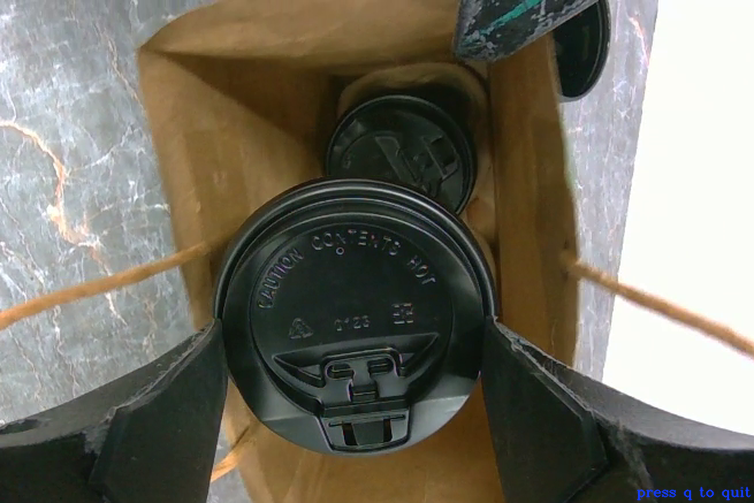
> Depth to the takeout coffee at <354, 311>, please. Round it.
about 6 in
